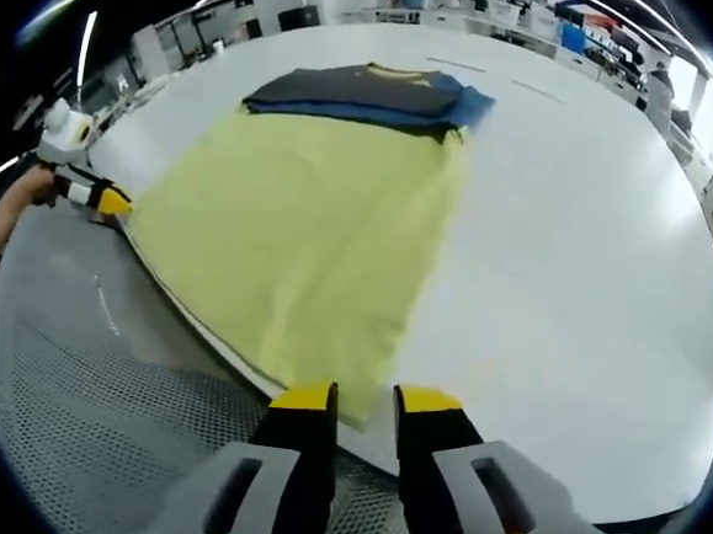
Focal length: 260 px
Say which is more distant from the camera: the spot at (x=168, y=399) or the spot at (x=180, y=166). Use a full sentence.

Given the spot at (x=168, y=399) and the spot at (x=180, y=166), the farther one from the lens is the spot at (x=180, y=166).

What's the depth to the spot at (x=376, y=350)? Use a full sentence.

As far as I can tell, the spot at (x=376, y=350) is 13.1 cm from the camera.

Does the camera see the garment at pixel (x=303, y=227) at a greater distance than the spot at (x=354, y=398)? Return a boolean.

true

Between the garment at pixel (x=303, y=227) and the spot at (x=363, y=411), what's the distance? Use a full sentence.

The straight-line distance between the garment at pixel (x=303, y=227) and the spot at (x=363, y=411) is 12.6 cm.

